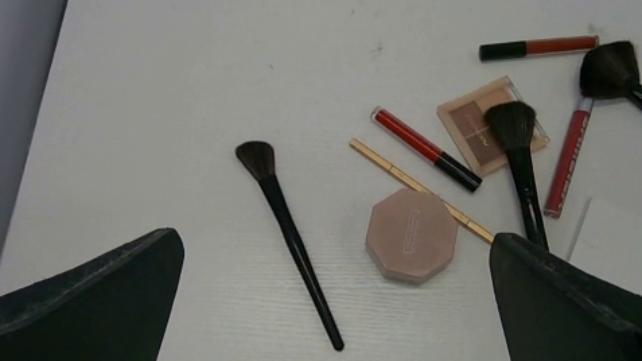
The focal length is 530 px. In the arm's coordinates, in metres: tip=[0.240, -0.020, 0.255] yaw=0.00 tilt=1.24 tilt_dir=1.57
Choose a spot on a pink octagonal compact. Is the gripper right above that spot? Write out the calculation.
Pink octagonal compact: at (411, 237)
Going straight down, the gripper lands at: (349, 324)
Gap right in the picture ≈ 0.044 m
Gap up in the picture ≈ 0.057 m
Picture right, in the arm's axes = (cos(yaw), sin(yaw)) = (cos(0.00), sin(0.00)) = (1.000, 0.000)
Picture up, in the arm's axes = (-sin(yaw), cos(yaw)) = (0.000, 1.000)
Move = gap right × picture right + gap up × picture up = 0.044 × (1.000, 0.000) + 0.057 × (0.000, 1.000) = (0.044, 0.057) m
Target = tip + move = (0.240, -0.020) + (0.044, 0.057) = (0.284, 0.037) m
Length of the move = √(0.044² + 0.057²) = 0.072 m
Lined up (within 0.02 m)? 0.072 ≥ 0.02, so no
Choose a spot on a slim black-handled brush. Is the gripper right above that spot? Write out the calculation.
Slim black-handled brush: at (288, 243)
Going straight down, the gripper lands at: (349, 324)
Gap right in the picture ≈ -0.045 m
Gap up in the picture ≈ 0.058 m
Picture right, in the arm's axes = (cos(yaw), sin(yaw)) = (cos(0.00), sin(0.00)) = (1.000, 0.000)
Picture up, in the arm's axes = (-sin(yaw), cos(yaw)) = (0.000, 1.000)
Move = gap right × picture right + gap up × picture up = -0.045 × (1.000, 0.000) + 0.058 × (0.000, 1.000) = (-0.045, 0.058) m
Target = tip + move = (0.240, -0.020) + (-0.045, 0.058) = (0.195, 0.038) m
Length of the move = √((-0.045)² + 0.058²) = 0.073 m
Lined up (within 0.02 m)? 0.073 ≥ 0.02, so no
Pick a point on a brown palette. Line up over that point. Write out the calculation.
Brown palette: at (469, 119)
Going straight down, the gripper lands at: (349, 324)
Gap right in the picture ≈ 0.096 m
Gap up in the picture ≈ 0.160 m
Picture right, in the arm's axes = (cos(yaw), sin(yaw)) = (cos(0.00), sin(0.00)) = (1.000, 0.000)
Picture up, in the arm's axes = (-sin(yaw), cos(yaw)) = (0.000, 1.000)
Move = gap right × picture right + gap up × picture up = 0.096 × (1.000, 0.000) + 0.160 × (0.000, 1.000) = (0.096, 0.160) m
Target = tip + move = (0.240, -0.020) + (0.096, 0.160) = (0.336, 0.140) m
Length of the move = √(0.096² + 0.160²) = 0.187 m
Lined up before moving (within 0.02 m)? 0.187 ≥ 0.02, so no
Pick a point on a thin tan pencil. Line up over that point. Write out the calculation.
Thin tan pencil: at (388, 167)
Going straight down, the gripper lands at: (349, 324)
Gap right in the picture ≈ 0.030 m
Gap up in the picture ≈ 0.119 m
Picture right, in the arm's axes = (cos(yaw), sin(yaw)) = (cos(0.00), sin(0.00)) = (1.000, 0.000)
Picture up, in the arm's axes = (-sin(yaw), cos(yaw)) = (0.000, 1.000)
Move = gap right × picture right + gap up × picture up = 0.030 × (1.000, 0.000) + 0.119 × (0.000, 1.000) = (0.030, 0.119) m
Target = tip + move = (0.240, -0.020) + (0.030, 0.119) = (0.270, 0.099) m
Length of the move = √(0.030² + 0.119²) = 0.123 m
Lined up before moving (within 0.02 m)? 0.123 ≥ 0.02, so no
